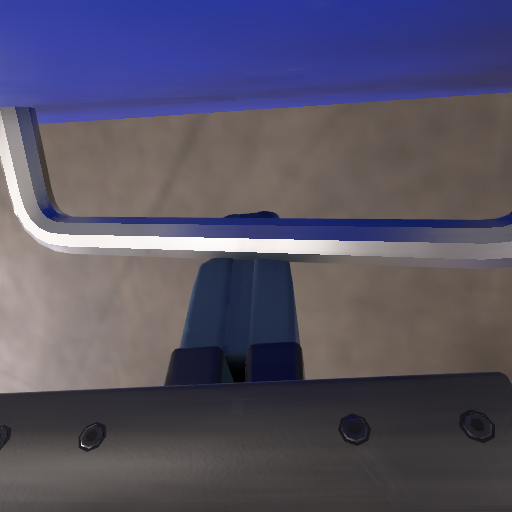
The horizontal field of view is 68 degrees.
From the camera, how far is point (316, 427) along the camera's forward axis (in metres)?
0.059

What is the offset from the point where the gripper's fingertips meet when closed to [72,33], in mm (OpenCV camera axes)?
(-19, -23, -92)

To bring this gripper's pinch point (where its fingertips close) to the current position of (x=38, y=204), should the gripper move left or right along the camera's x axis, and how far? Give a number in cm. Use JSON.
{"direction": "left", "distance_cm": 6.6}

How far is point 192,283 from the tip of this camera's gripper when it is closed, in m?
0.678

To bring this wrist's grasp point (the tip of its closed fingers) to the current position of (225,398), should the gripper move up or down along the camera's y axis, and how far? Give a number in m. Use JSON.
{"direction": "down", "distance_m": 0.024}

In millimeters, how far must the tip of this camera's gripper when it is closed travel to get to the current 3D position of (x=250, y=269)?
33

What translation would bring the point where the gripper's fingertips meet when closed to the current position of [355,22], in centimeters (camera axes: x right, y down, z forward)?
(1.0, -2.5, -9.1)

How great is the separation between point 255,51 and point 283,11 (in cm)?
1.7

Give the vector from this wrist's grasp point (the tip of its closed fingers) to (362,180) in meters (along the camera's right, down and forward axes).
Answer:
(0.181, -0.129, 0.514)

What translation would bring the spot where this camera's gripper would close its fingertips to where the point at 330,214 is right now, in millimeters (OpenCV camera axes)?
(133, -74, 545)

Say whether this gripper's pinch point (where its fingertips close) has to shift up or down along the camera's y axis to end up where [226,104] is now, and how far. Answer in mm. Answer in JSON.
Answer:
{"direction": "up", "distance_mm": 53}

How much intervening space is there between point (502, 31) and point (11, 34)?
57 millimetres

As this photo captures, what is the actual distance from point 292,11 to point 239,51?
0.017 m

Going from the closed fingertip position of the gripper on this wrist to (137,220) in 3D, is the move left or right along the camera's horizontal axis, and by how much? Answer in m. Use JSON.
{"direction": "left", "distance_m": 0.034}

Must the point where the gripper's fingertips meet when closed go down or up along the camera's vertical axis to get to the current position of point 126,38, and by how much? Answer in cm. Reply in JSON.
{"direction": "up", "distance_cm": 2.4}

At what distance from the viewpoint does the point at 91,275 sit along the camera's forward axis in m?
0.855

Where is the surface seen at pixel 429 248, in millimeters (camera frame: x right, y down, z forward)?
(40, -2, 87)

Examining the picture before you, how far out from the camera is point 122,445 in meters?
0.062

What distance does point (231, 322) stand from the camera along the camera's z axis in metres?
0.087

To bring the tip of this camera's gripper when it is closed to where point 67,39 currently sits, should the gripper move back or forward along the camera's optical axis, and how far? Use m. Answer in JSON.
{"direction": "back", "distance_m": 0.090}
